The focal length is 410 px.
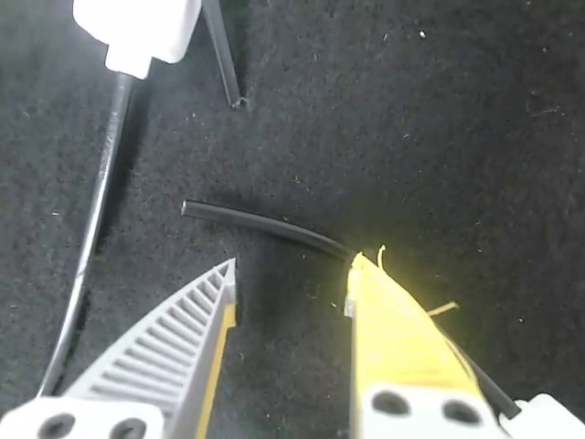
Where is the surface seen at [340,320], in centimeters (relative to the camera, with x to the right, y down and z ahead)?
(2.0, 3.6, 14.1)

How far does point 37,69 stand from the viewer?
0.417 feet

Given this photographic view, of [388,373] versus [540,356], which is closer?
[388,373]

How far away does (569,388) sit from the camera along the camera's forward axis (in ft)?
0.48

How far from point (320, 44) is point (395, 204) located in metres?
0.06

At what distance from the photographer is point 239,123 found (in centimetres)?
13.2

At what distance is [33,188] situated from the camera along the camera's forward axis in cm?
13.2

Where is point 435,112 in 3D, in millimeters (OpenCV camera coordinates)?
(49, -33, 134)

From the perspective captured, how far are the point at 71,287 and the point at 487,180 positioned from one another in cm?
14.0

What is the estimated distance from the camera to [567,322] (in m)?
0.14

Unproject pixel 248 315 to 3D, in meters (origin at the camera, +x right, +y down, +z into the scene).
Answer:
(-0.011, 0.034, 0.139)

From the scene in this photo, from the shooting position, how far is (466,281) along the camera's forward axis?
141 mm

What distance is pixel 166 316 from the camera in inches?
3.89

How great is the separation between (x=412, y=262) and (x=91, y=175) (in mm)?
108

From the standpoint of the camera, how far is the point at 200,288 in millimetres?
112

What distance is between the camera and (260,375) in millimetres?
141

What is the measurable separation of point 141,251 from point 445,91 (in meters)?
0.11

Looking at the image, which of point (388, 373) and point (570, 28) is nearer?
point (388, 373)

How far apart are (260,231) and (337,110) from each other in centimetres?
4.6

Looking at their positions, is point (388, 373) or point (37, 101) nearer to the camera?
point (388, 373)

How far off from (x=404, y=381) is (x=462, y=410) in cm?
1.1
